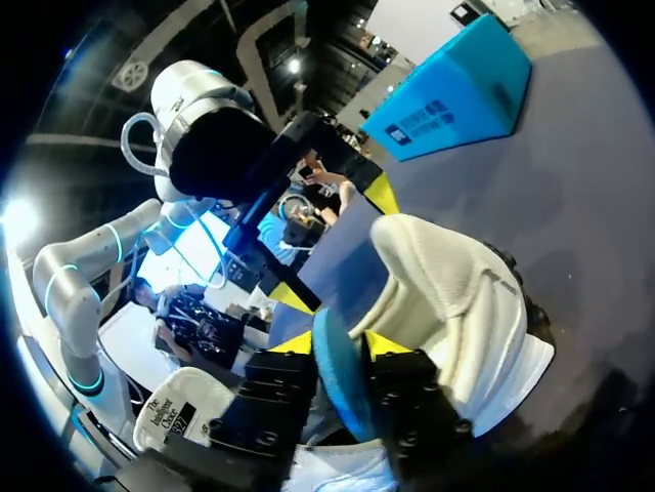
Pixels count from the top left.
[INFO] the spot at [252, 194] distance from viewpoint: 0.5 ft
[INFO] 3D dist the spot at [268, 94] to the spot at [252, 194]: 23.9 ft
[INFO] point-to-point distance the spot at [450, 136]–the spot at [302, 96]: 24.8 ft
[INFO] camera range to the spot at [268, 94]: 16.8 ft
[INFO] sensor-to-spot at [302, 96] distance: 19.0 ft
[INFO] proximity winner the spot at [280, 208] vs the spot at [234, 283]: the spot at [280, 208]
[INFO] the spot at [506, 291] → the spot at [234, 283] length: 16.2 ft
